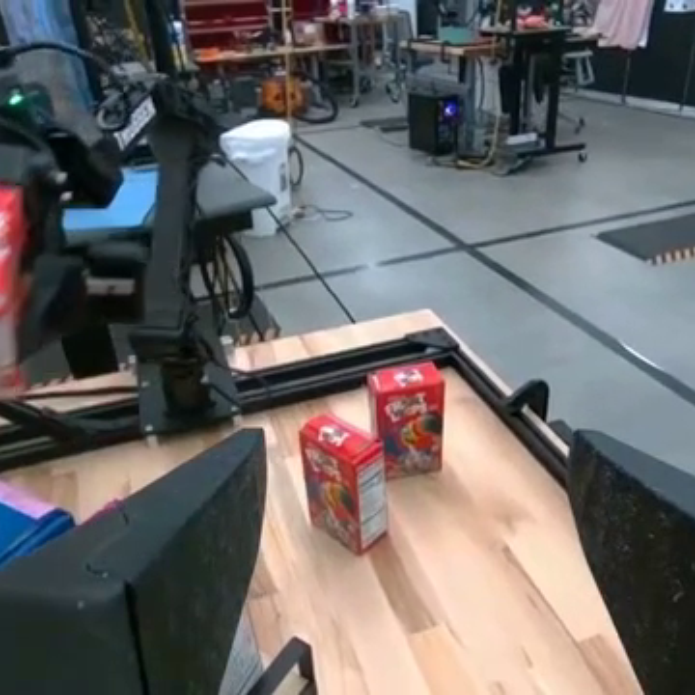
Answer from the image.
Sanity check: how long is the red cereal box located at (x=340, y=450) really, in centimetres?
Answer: 13.4
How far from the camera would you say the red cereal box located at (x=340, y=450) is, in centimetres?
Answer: 55.7
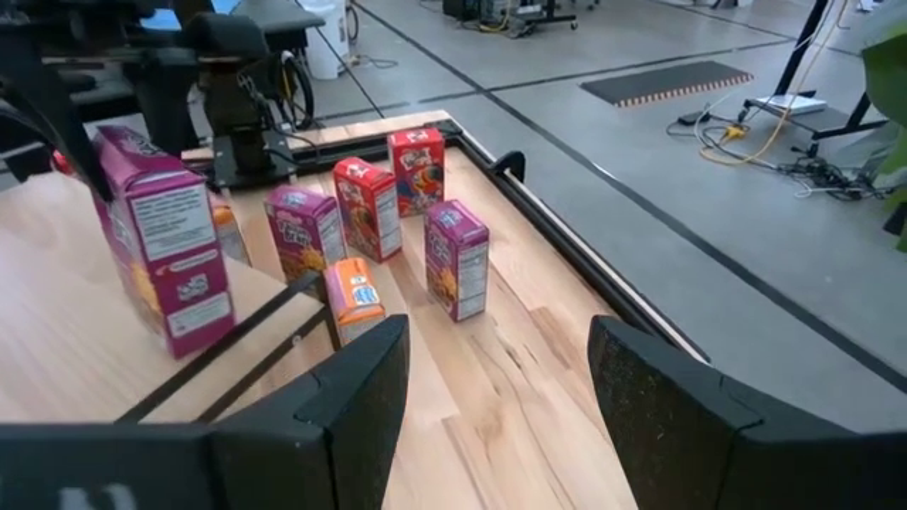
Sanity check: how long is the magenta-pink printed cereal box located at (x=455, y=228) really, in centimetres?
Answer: 13.9
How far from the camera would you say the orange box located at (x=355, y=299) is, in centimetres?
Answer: 39.5
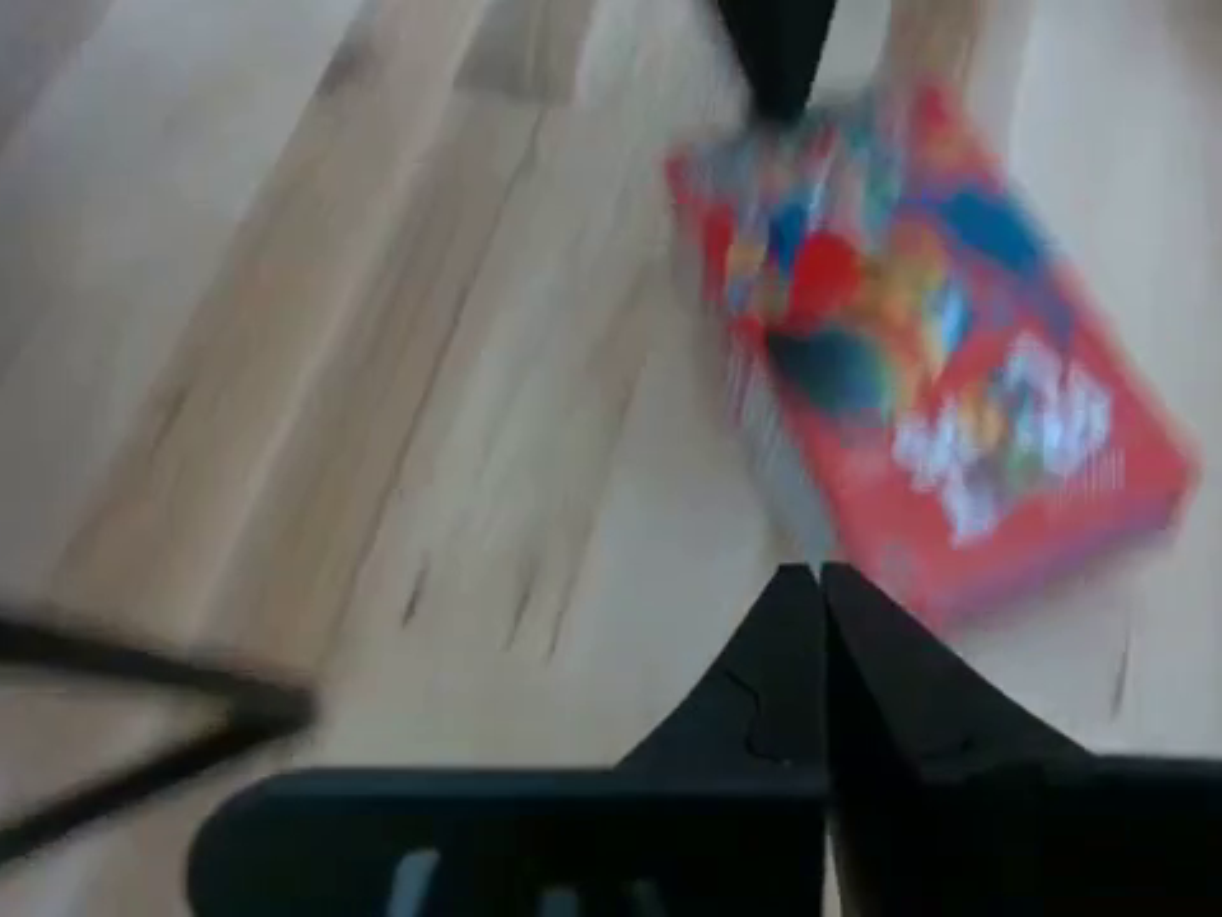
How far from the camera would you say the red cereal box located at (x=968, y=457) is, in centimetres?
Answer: 16.8
